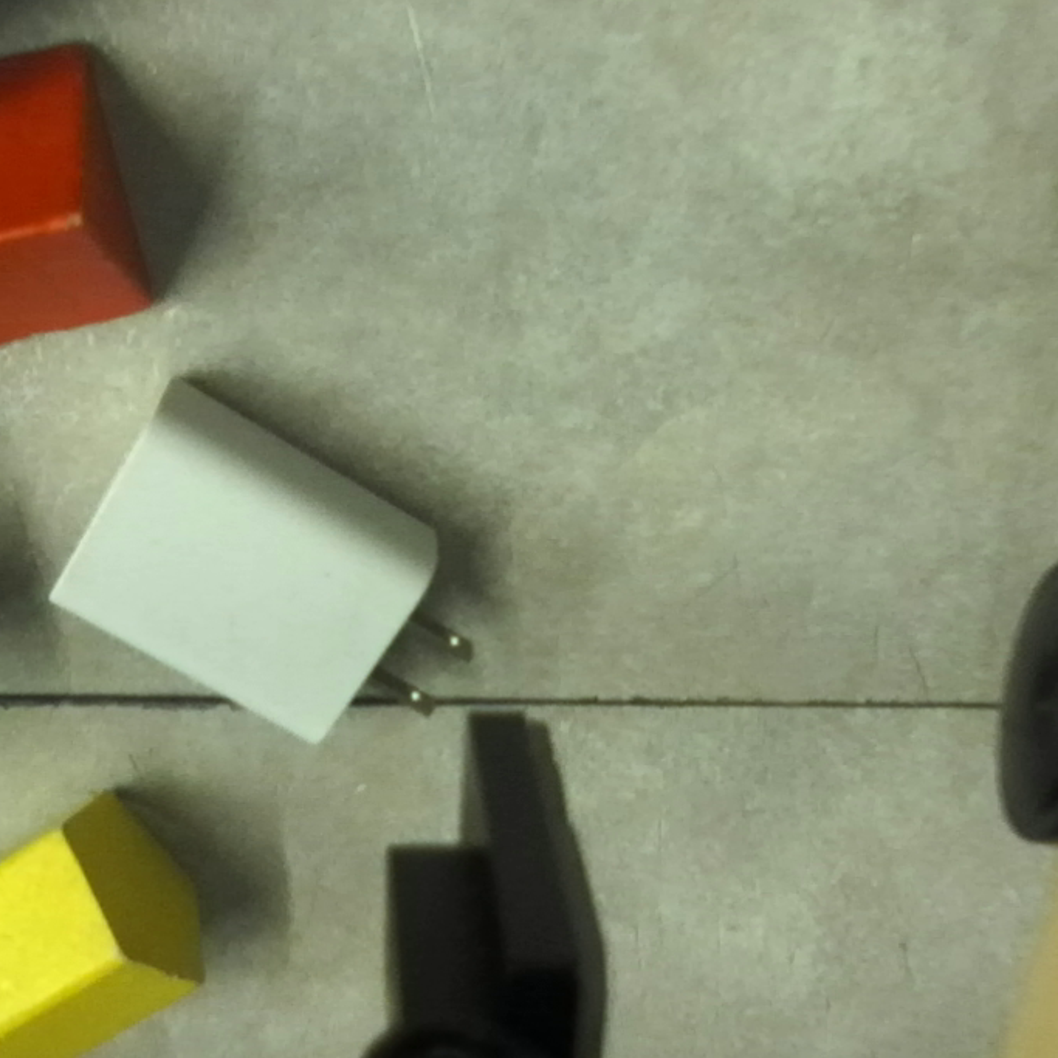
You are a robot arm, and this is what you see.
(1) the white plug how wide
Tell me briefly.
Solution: Approximately 5.2 cm.
